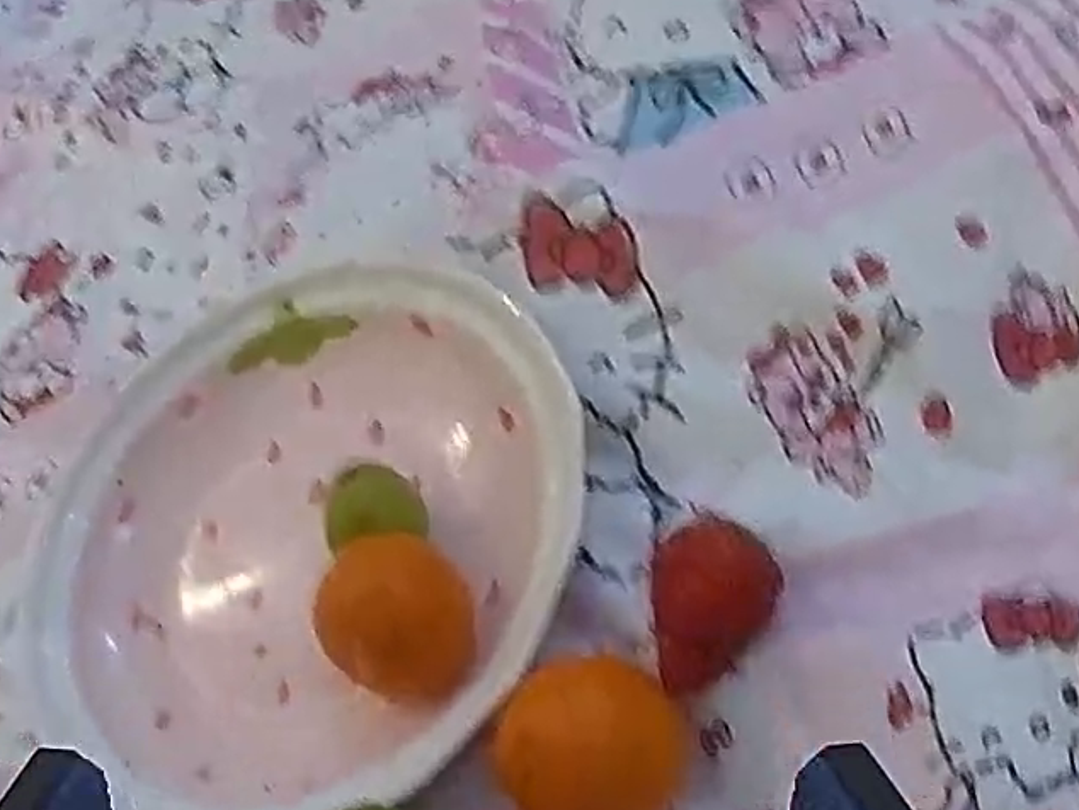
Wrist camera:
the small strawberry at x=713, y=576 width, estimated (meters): 0.035
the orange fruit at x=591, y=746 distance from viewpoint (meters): 0.220
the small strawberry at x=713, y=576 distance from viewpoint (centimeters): 23.0
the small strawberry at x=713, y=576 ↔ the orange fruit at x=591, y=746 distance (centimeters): 4.7
